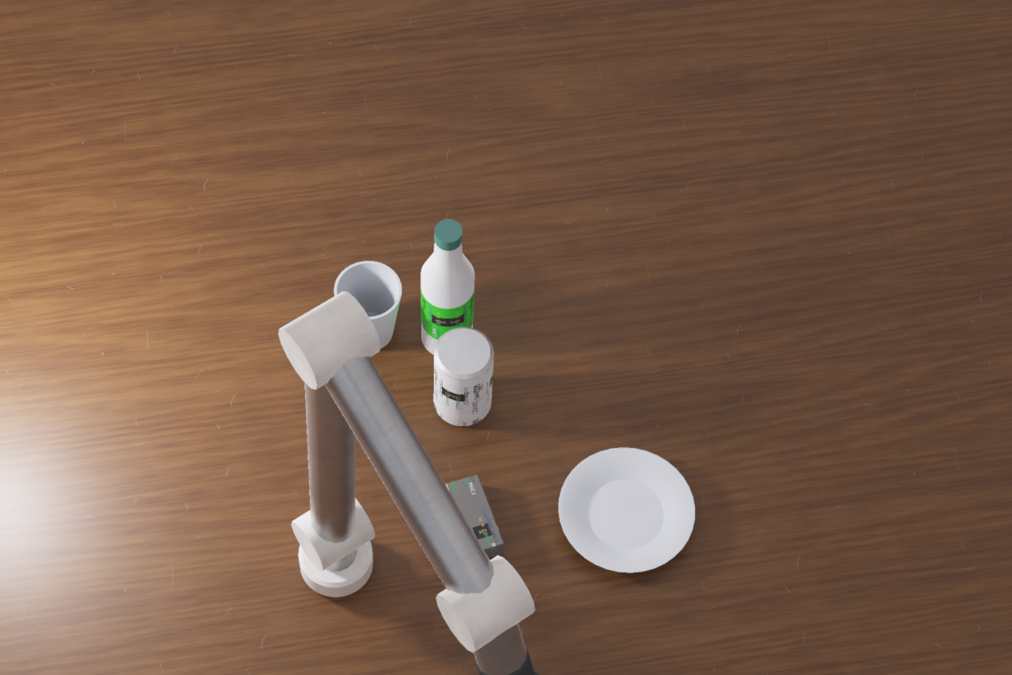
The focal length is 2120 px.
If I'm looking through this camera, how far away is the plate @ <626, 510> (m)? 2.38
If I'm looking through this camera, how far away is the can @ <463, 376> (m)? 2.32
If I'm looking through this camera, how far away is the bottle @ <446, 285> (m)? 2.34
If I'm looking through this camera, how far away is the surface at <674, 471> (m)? 2.39
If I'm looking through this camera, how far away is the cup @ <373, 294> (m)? 2.46
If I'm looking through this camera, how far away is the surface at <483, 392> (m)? 2.37
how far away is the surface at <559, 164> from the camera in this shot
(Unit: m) 2.61
